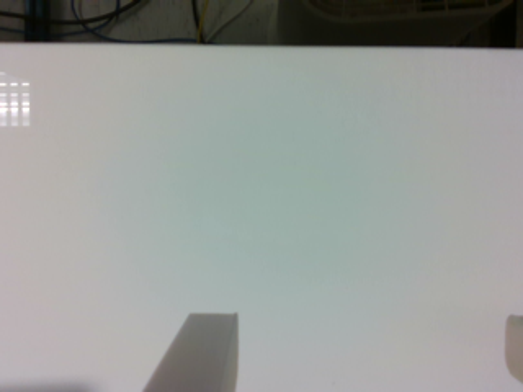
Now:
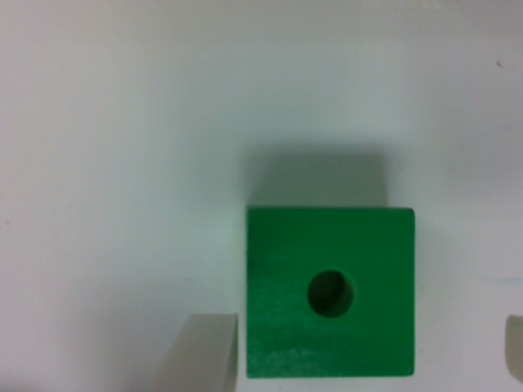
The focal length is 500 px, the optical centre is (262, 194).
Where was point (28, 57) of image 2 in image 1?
[359, 380]
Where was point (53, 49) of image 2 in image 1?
[375, 374]
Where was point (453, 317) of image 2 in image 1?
out of view
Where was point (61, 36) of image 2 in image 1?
[380, 366]
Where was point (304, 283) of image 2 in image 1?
out of view
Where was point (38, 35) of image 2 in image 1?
[365, 365]
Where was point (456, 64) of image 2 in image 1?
out of view
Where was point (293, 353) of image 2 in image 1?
out of view
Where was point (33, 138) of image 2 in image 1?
out of view
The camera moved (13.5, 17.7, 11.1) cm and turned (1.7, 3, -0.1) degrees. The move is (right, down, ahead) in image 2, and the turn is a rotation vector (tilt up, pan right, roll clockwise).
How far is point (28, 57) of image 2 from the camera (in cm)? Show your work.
Same point in image 1: (359, 380)
Lens distortion: small
Corrected for the turn = (359, 380) rotated by (-1.7, -3, 0.1) degrees = (333, 396)
Shift in y = 396 - 57 = 339 px
Pixels from centre = 396 - 194 = 202 px
Depth = (focal length * move down - pixels from centre * move ahead) / shift = (500 * 17.7 - 202 * 11.1) / 339 = (8850 - 2242.2) / 339 = 6607.8 / 339 = 19.5 cm
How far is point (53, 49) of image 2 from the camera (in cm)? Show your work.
Same point in image 1: (375, 374)
Lens distortion: small
Corrected for the turn = (375, 374) rotated by (-1.7, -3, 0.1) degrees = (349, 389)
Shift in y = 389 - 49 = 340 px
Pixels from centre = 389 - 194 = 195 px
Depth = (focal length * move down - pixels from centre * move ahead) / shift = (500 * 17.7 - 195 * 11.1) / 340 = (8850 - 2164.5) / 340 = 6685.5 / 340 = 19.7 cm
